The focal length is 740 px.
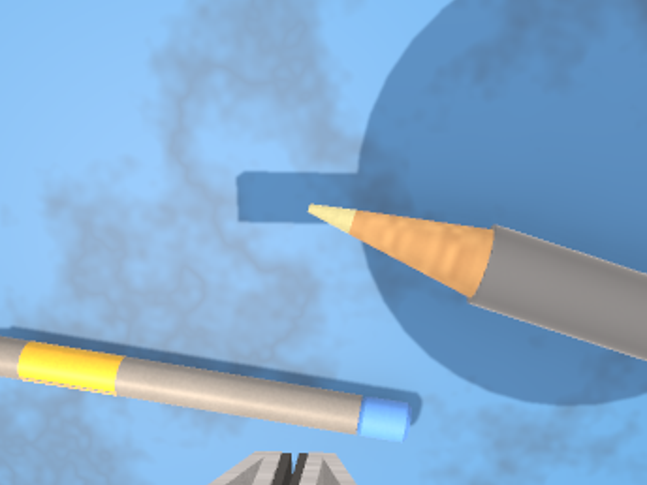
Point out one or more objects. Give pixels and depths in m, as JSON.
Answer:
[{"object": "pen", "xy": [179, 386], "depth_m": 0.162}]

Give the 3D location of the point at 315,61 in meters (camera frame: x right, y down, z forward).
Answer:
(-0.001, -0.036, 0.150)

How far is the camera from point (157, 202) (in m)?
0.161

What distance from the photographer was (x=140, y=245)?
0.539 feet

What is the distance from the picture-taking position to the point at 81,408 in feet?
0.578

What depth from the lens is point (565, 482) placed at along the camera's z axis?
165 millimetres

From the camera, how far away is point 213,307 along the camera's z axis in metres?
0.166

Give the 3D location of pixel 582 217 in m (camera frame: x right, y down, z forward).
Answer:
(0.054, -0.005, 0.150)

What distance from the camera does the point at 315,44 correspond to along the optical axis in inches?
5.87

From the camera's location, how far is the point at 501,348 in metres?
0.159

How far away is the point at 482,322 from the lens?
15.8cm
